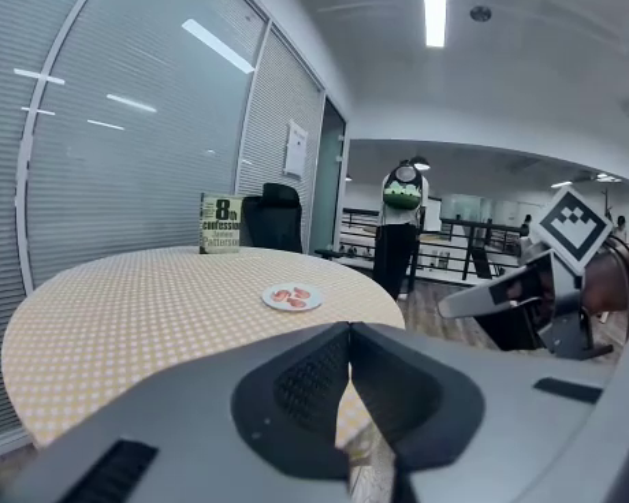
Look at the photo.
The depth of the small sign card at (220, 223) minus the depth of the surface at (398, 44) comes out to -977mm.
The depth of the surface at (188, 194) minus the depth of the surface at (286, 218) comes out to -568mm.
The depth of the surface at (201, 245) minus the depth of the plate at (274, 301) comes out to 332mm.
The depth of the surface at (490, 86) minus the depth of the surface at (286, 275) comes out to 1061mm.
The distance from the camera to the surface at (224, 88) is 959mm.
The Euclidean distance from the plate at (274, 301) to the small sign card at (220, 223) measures 519mm.
